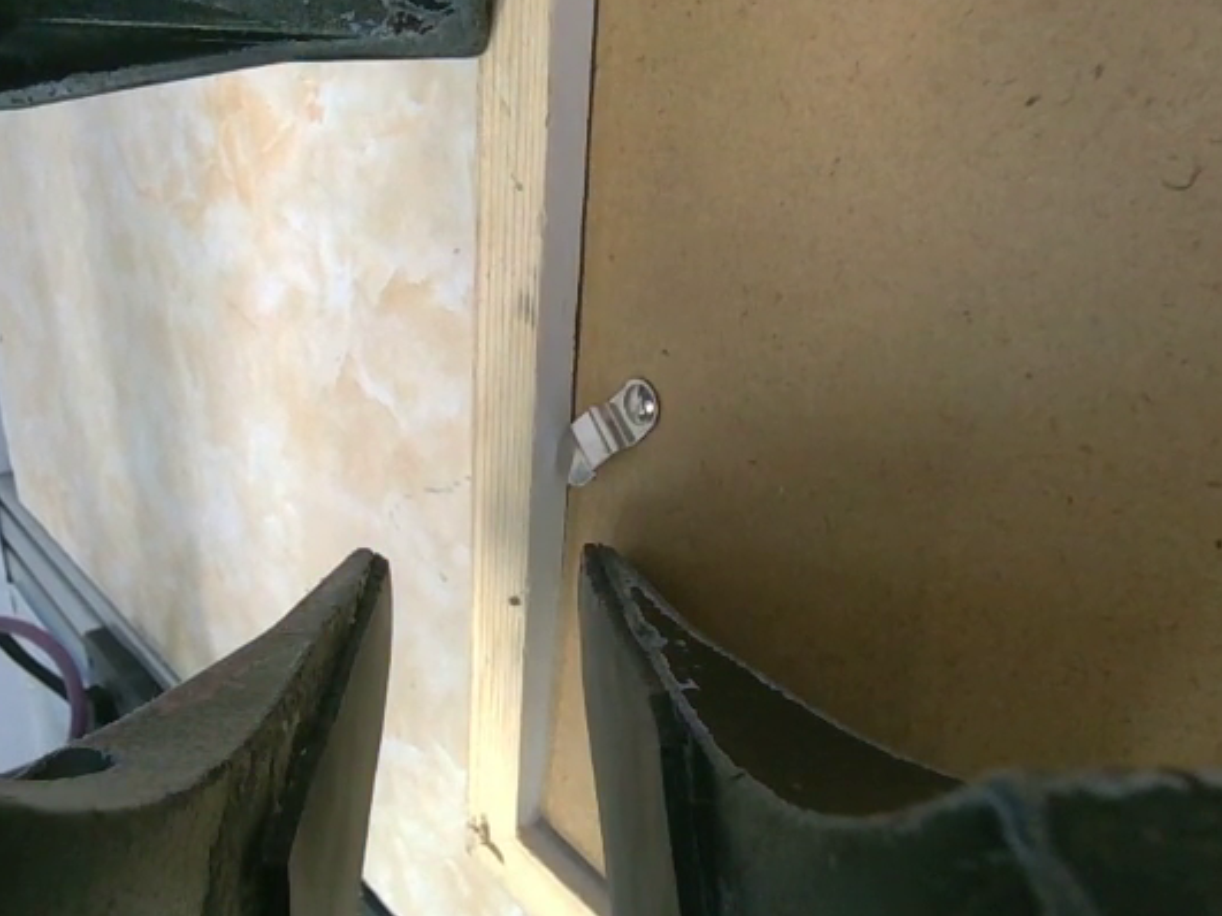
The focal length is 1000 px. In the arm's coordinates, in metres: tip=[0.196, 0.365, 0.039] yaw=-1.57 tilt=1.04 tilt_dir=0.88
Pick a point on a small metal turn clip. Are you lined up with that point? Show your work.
Small metal turn clip: pixel (608, 431)
Spot straight below the gripper: (529, 554)
Gap right in the image ≈ 0.013 m
Gap up in the image ≈ 0.022 m
Image right, in the arm's axes = (cos(yaw), sin(yaw)) = (cos(-1.57), sin(-1.57)) = (0.001, -1.000)
Image up, in the arm's axes = (-sin(yaw), cos(yaw)) = (1.000, 0.001)
Move = gap right × image right + gap up × image up = 0.013 × (0.001, -1.000) + 0.022 × (1.000, 0.001) = (0.022, -0.013) m
Target = tip + move = (0.196, 0.365) + (0.022, -0.013) = (0.218, 0.352) m
Length of the move = √(0.022² + (-0.013)²) = 0.026 m
Lined up (within 0.02 m)? 0.026 ≥ 0.02, so no
